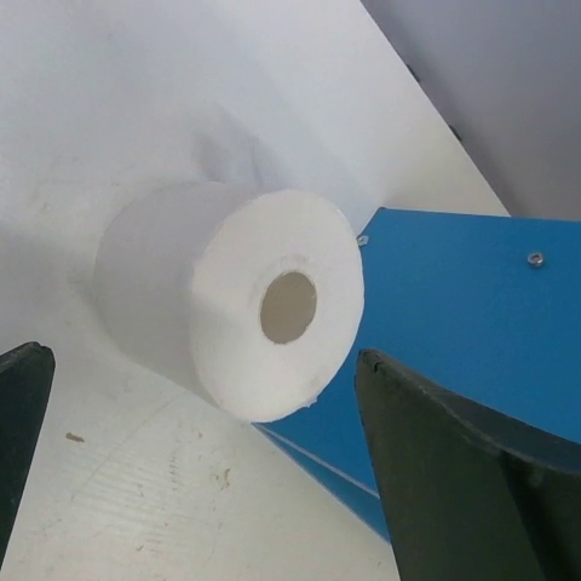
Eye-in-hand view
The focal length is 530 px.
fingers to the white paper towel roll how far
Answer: Around 8.0 cm, I'd say.
